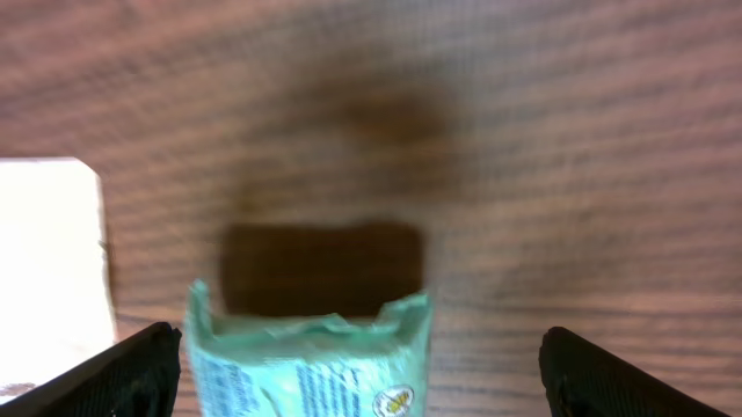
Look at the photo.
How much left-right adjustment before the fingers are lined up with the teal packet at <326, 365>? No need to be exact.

10 millimeters to the left

